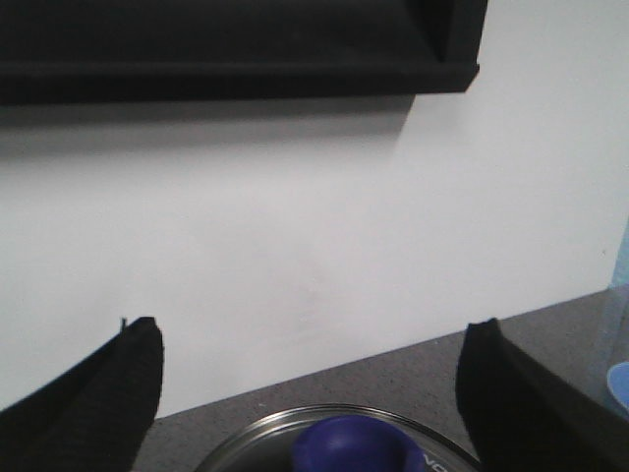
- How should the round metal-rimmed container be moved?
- Keep it level and grip it firmly.
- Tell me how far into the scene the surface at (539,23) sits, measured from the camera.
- Judging by eye, the surface at (539,23) is 47.8 centimeters from the camera.
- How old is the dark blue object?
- I can't tell its age from the photo.
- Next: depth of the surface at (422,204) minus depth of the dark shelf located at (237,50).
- The difference in camera distance, the surface at (422,204) minus the dark shelf located at (237,50), is 18.7 centimeters.
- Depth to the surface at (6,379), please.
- Seen from the camera, the surface at (6,379) lies at a depth of 38.7 centimeters.
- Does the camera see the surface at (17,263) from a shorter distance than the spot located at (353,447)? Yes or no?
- No
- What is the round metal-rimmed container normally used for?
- It looks like a pot or pan, which is normally used for cooking food.
